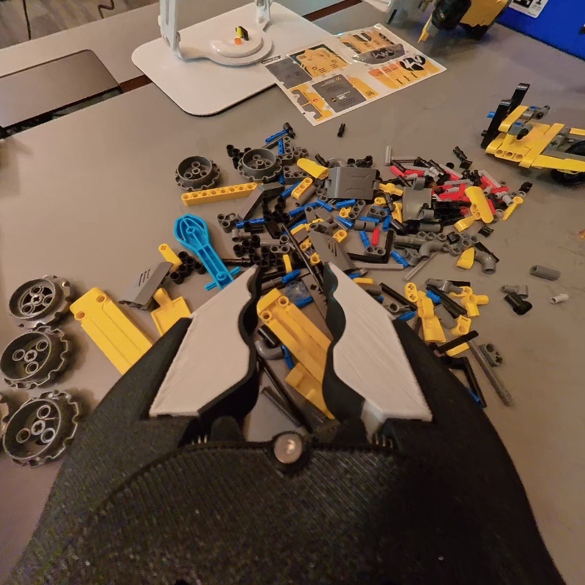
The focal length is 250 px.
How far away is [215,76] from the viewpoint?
285 millimetres

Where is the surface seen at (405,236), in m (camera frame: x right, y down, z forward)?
(0.091, -0.045, 0.198)

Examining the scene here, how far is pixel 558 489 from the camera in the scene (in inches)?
5.51

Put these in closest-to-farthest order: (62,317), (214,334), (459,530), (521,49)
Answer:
(459,530) → (214,334) → (62,317) → (521,49)

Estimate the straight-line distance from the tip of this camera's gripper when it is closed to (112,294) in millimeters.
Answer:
141

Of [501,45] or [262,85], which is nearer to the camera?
[262,85]

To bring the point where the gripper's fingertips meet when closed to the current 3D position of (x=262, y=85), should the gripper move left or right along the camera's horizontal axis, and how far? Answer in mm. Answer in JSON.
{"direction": "left", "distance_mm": 35}

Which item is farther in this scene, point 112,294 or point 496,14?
point 496,14

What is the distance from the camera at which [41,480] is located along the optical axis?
0.463ft

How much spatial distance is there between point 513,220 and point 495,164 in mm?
67

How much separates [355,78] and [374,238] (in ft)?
0.730

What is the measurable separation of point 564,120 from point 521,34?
0.174 m

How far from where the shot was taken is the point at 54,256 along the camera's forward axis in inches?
7.78

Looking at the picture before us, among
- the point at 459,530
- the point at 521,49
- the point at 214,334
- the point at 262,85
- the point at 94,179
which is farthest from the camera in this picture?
the point at 521,49

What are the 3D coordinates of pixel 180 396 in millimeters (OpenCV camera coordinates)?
(-30, 28, 66)

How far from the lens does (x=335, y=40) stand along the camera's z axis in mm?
315

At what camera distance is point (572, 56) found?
0.306 m

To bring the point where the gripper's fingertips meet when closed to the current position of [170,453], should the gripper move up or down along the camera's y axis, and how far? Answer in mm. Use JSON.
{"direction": "down", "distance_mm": 49}

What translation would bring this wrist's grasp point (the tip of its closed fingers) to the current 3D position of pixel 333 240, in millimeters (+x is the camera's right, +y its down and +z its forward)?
(31, -25, 35)

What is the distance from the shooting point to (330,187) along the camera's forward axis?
213 millimetres

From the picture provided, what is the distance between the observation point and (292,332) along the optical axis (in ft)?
0.555

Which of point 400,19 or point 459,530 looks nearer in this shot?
point 459,530

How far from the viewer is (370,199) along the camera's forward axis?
0.218m

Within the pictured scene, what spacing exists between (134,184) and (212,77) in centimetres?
16.9

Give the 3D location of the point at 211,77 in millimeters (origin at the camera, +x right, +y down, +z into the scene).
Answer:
(-94, -250, 285)

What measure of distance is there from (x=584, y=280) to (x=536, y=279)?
3.6cm

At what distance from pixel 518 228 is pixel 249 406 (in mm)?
260
